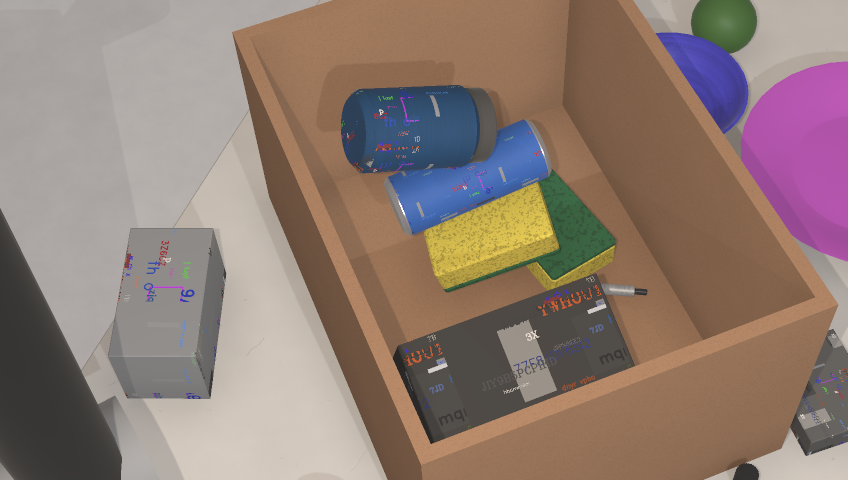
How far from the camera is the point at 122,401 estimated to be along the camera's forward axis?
3.792ft

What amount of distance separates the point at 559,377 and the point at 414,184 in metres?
0.201

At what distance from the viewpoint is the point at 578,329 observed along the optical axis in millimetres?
1078

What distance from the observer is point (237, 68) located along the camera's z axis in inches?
89.11

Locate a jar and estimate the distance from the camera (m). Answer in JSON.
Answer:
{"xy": [417, 128], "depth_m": 1.067}

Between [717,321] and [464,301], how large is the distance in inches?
8.49

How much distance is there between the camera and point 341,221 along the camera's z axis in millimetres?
1246

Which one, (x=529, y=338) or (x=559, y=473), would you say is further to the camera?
(x=529, y=338)

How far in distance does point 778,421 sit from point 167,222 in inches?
48.82

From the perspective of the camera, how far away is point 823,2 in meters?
1.375

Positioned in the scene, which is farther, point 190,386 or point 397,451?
point 190,386

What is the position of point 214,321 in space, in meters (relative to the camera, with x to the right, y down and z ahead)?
(-0.176, 0.069, 1.170)

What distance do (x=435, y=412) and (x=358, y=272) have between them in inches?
8.03

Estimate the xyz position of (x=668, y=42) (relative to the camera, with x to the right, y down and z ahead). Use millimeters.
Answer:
(231, -187, 1315)

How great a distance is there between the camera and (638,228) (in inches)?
48.17

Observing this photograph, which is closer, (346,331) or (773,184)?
(346,331)

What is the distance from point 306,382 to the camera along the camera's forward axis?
1.159 m

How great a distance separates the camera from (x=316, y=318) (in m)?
1.194

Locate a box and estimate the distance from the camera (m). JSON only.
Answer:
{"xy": [512, 358], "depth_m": 1.067}
